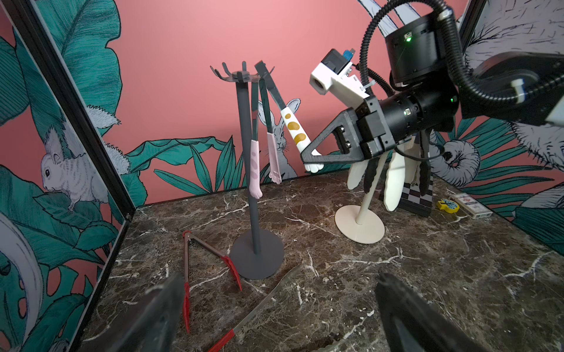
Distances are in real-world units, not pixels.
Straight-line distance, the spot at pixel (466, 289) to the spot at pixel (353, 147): 46.1 centimetres.
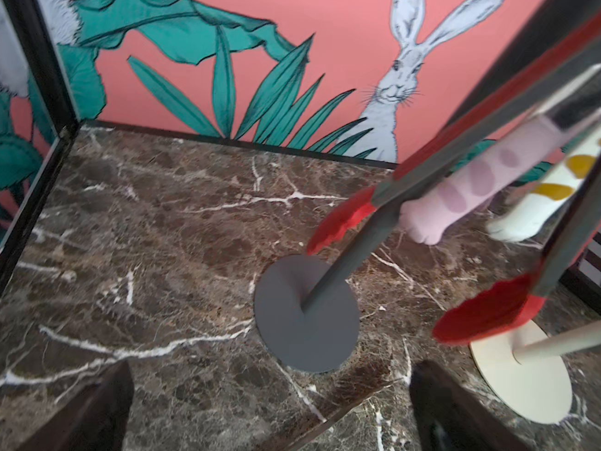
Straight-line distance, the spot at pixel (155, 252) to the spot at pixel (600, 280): 68.9 centimetres.
